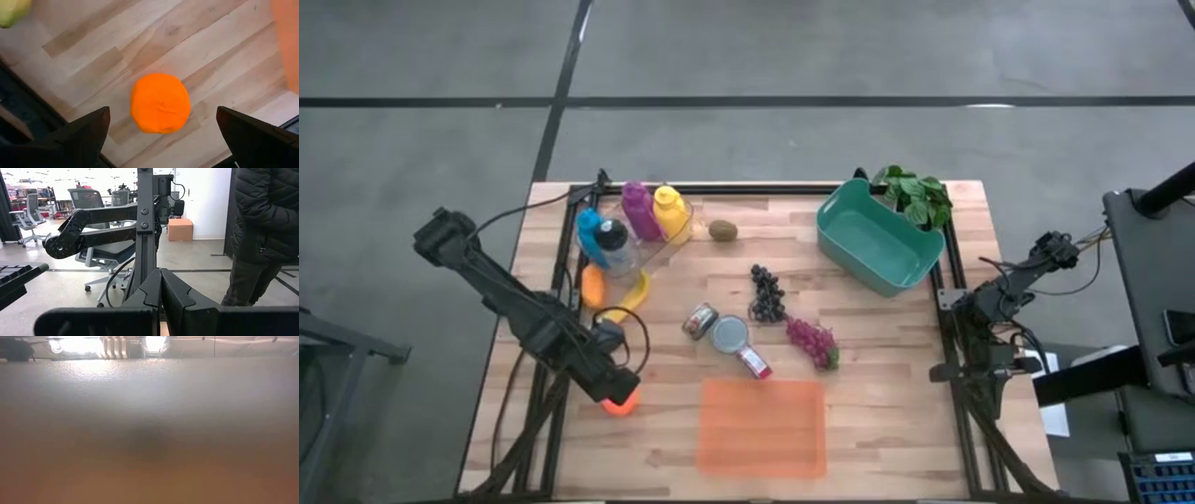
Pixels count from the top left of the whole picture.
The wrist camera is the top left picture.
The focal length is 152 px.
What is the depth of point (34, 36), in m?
0.17
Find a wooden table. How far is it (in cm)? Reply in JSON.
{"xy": [219, 42], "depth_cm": 20.0}
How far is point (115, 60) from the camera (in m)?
0.19
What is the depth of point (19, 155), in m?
0.04
